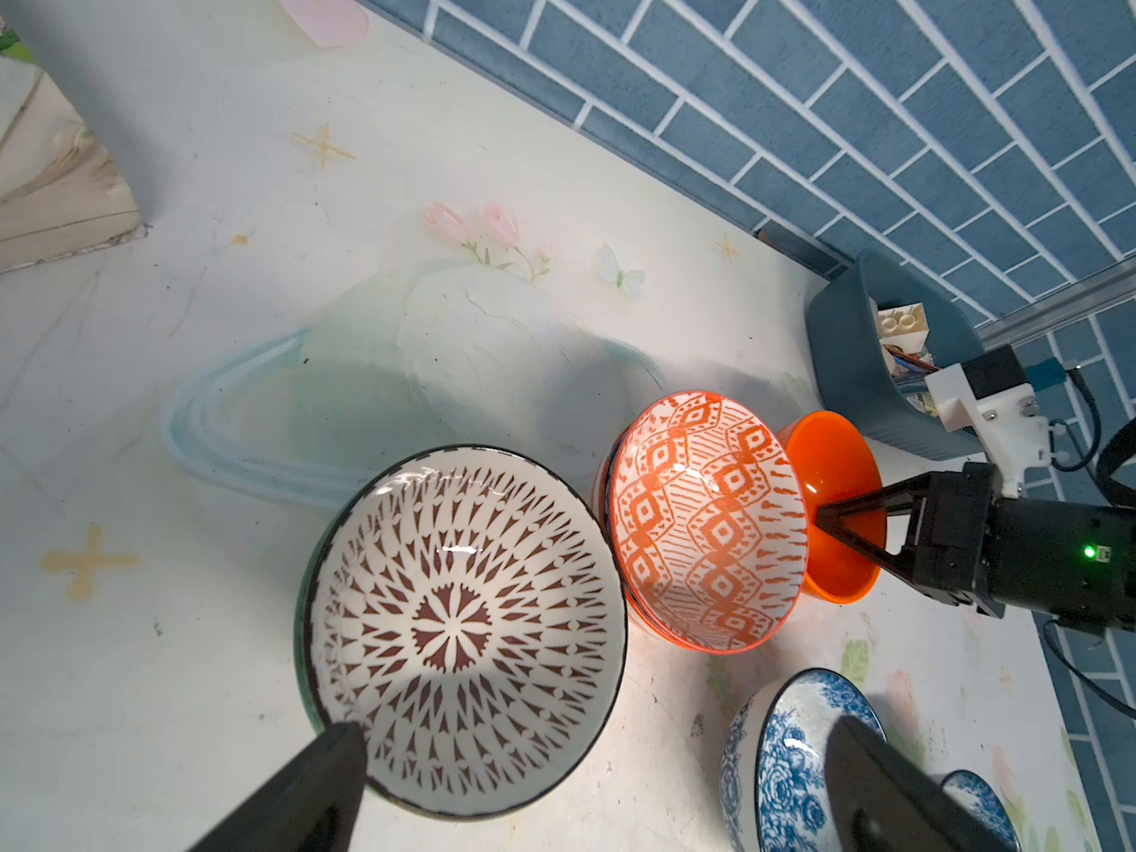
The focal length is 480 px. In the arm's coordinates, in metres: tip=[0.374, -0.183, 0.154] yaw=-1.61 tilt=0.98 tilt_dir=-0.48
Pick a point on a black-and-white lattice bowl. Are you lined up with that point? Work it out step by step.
Black-and-white lattice bowl: at (465, 626)
Going straight down, the gripper lands at: (433, 695)
Error right in the image ≈ 0.012 m
Error up in the image ≈ 0.023 m
Image right, in the arm's axes = (cos(yaw), sin(yaw)) = (cos(-1.61), sin(-1.61)) = (-0.039, -0.999)
Image up, in the arm's axes = (-sin(yaw), cos(yaw)) = (0.999, -0.039)
Move = error right × image right + error up × image up = 0.012 × (-0.039, -0.999) + 0.023 × (0.999, -0.039) = (0.023, -0.013) m
Target = tip + move = (0.374, -0.183) + (0.023, -0.013) = (0.397, -0.196) m
Distance to move = √(0.023² + (-0.013)²) = 0.026 m
Lined up (within 0.02 m)? 0.026 ≥ 0.02, so no
